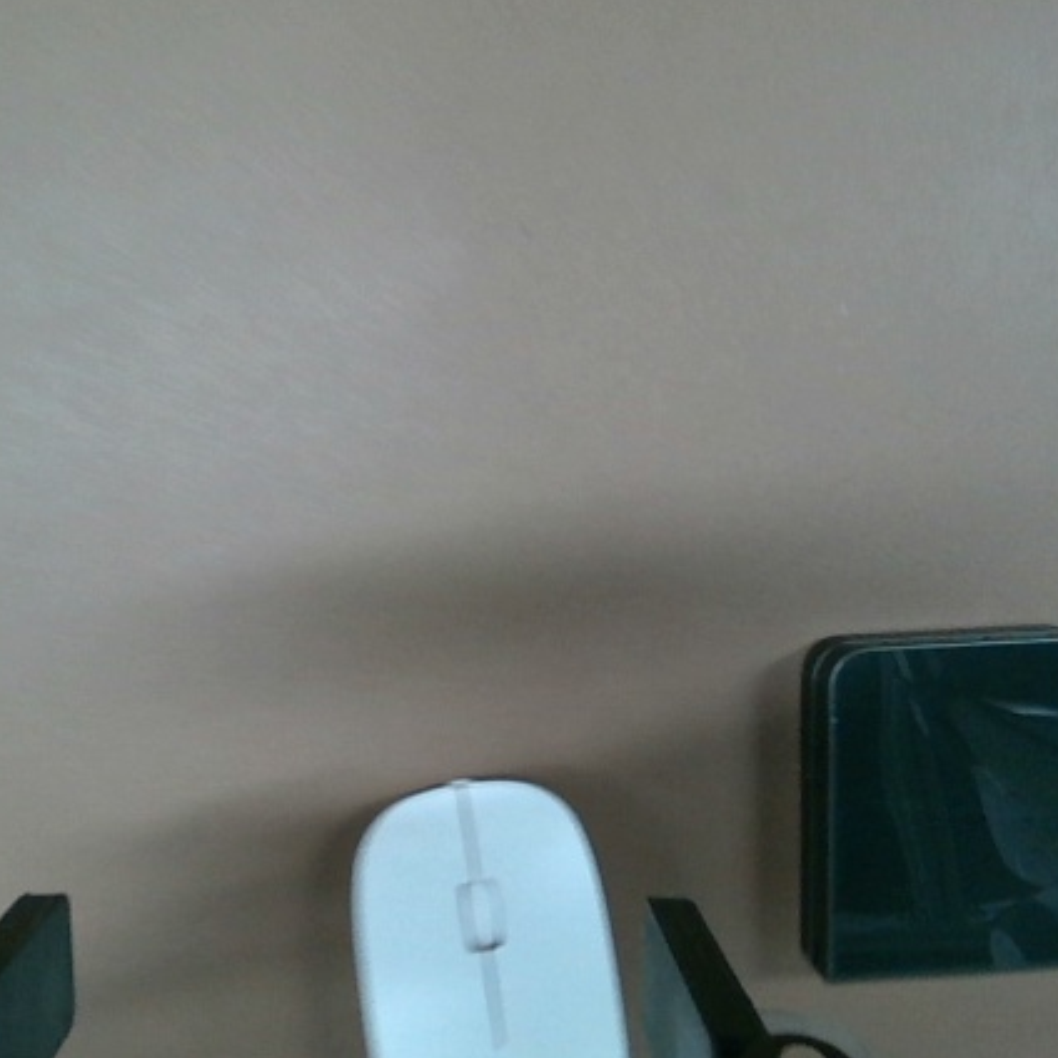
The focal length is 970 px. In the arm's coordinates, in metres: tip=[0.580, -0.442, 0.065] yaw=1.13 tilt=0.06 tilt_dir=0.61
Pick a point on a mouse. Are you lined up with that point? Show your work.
Mouse: at (480, 924)
Going straight down, the gripper lands at: (362, 771)
Gap right in the image: about 0.026 m
Gap up in the image: about -0.032 m
Image right, in the arm's axes = (cos(yaw), sin(yaw)) = (cos(1.13), sin(1.13)) = (0.427, 0.904)
Image up, in the arm's axes = (-sin(yaw), cos(yaw)) = (-0.904, 0.427)
Move = gap right * image right + gap up * image up = 0.026 * (0.427, 0.904) + (-0.032) * (-0.904, 0.427) = (0.040, 0.010) m
Goal = tip + move = (0.580, -0.442) + (0.040, 0.010) = (0.620, -0.432) m
Length of the move = sqrt(0.040^2 + 0.010^2) = 0.041 m
Lined up (within 0.02 m)? 0.041 >= 0.02, so no
